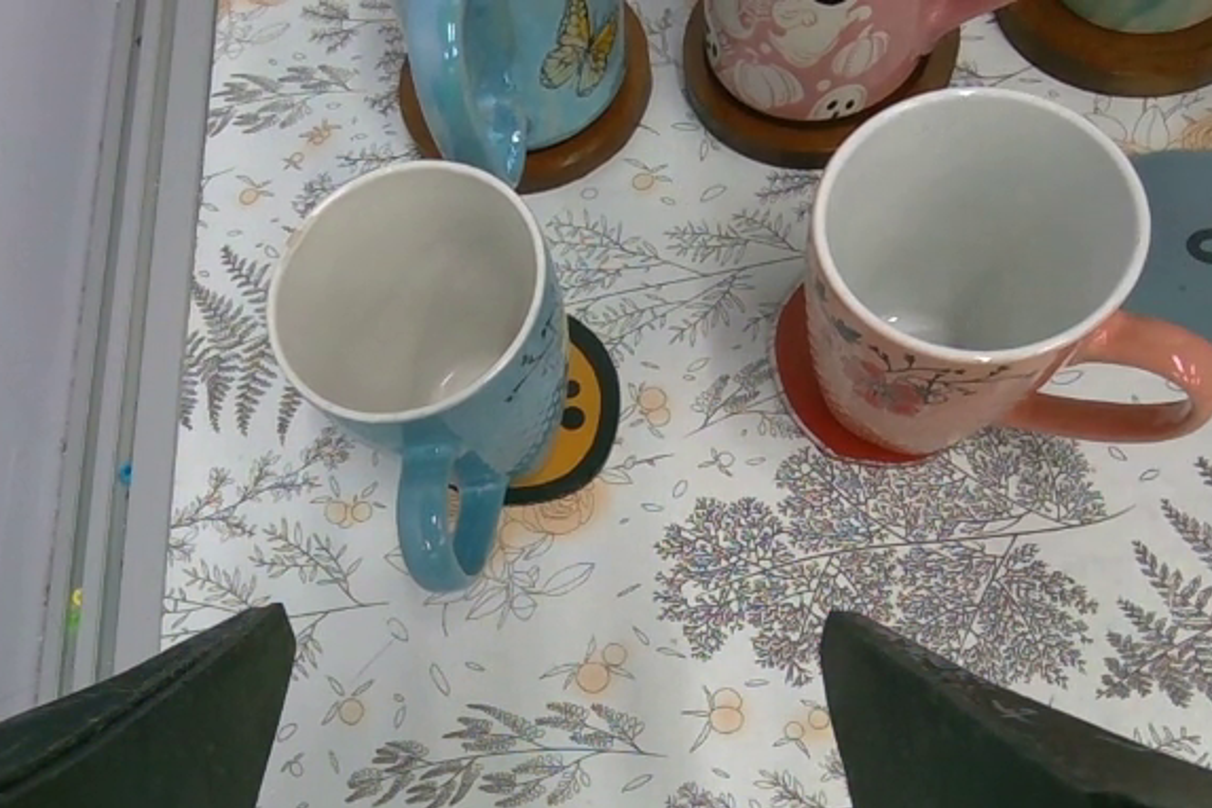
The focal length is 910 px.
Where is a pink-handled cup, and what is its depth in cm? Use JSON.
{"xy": [980, 216], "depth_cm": 27.4}
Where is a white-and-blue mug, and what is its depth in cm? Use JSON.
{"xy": [413, 295], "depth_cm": 31.3}
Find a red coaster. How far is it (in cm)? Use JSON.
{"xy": [838, 443], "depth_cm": 32.6}
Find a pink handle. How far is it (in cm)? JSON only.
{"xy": [1143, 343], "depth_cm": 23.6}
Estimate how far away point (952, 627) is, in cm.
30.4
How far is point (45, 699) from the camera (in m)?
0.402
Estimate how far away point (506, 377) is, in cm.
24.6
